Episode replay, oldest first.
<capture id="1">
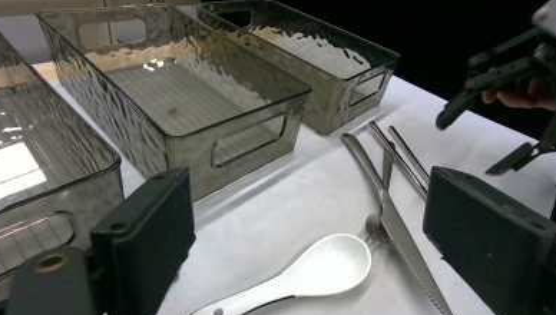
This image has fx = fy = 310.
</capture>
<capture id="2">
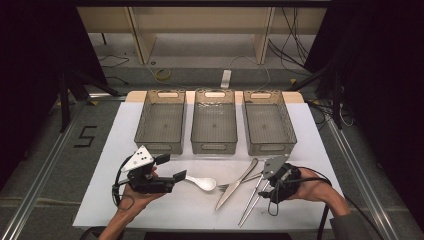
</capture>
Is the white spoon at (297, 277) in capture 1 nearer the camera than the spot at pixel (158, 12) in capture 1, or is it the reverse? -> white spoon at (297, 277) in capture 1
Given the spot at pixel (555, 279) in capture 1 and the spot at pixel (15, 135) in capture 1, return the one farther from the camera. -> spot at pixel (15, 135) in capture 1
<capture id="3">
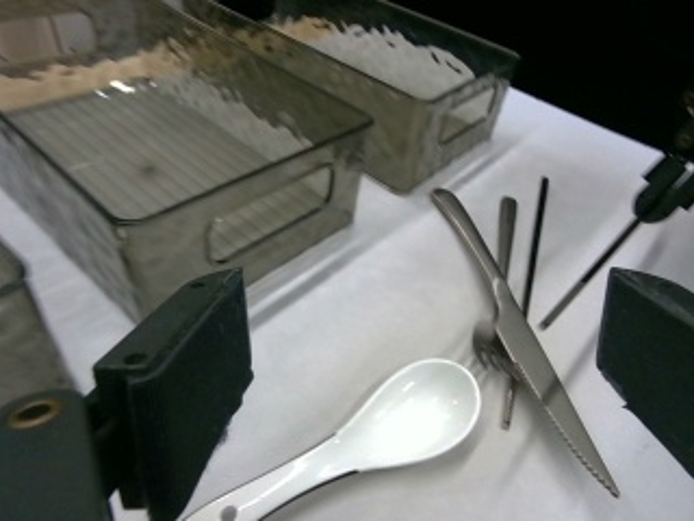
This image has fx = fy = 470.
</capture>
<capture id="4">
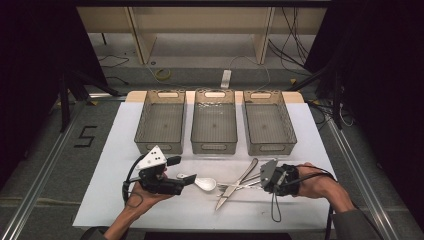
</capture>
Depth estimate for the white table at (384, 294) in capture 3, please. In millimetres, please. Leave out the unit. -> 278
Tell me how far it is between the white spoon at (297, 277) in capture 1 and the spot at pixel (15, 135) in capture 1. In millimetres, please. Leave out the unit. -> 284
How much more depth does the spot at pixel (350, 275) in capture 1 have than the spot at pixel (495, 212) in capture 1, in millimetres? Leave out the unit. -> 152
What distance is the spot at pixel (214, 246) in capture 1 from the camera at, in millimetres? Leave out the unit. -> 237
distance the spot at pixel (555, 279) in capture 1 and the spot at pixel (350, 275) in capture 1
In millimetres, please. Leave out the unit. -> 173
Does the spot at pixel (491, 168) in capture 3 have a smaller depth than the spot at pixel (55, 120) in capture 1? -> nope
